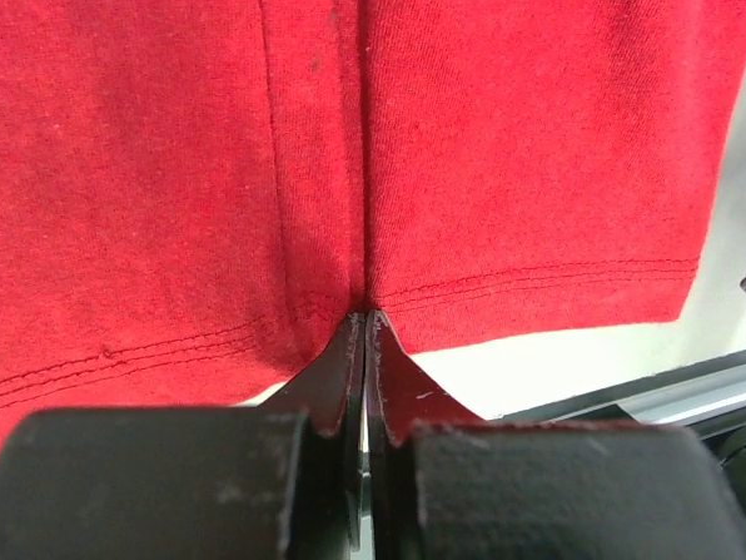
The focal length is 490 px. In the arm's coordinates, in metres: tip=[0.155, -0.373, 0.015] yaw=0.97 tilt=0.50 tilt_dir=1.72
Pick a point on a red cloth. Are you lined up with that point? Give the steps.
Red cloth: at (168, 178)
Spot straight below the gripper: (365, 323)
Gap right in the picture ~ -0.046 m
Gap up in the picture ~ 0.055 m
Picture right, in the arm's axes = (cos(yaw), sin(yaw)) = (cos(0.97), sin(0.97)) = (0.565, 0.825)
Picture up, in the arm's axes = (-sin(yaw), cos(yaw)) = (-0.825, 0.565)
Move = gap right * picture right + gap up * picture up = -0.046 * (0.565, 0.825) + 0.055 * (-0.825, 0.565) = (-0.071, -0.007) m
Goal = tip + move = (0.155, -0.373) + (-0.071, -0.007) = (0.084, -0.380) m
Distance to move = sqrt((-0.071)**2 + (-0.007)**2) = 0.071 m
Lined up (within 0.02 m)? 0.071 >= 0.02, so no
